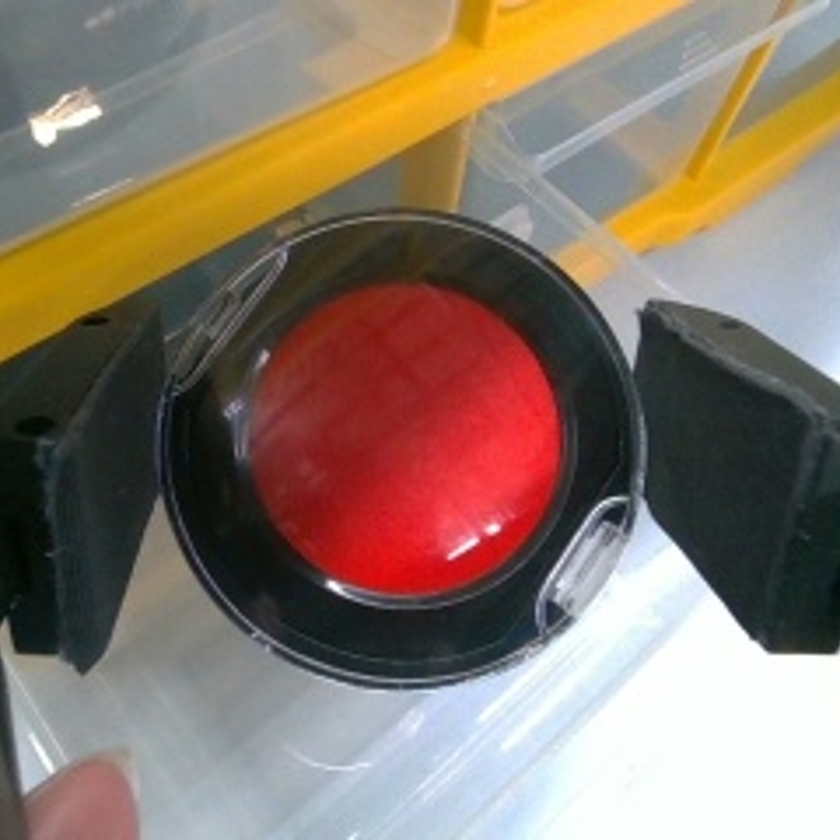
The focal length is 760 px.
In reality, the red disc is 1.5 in wide.
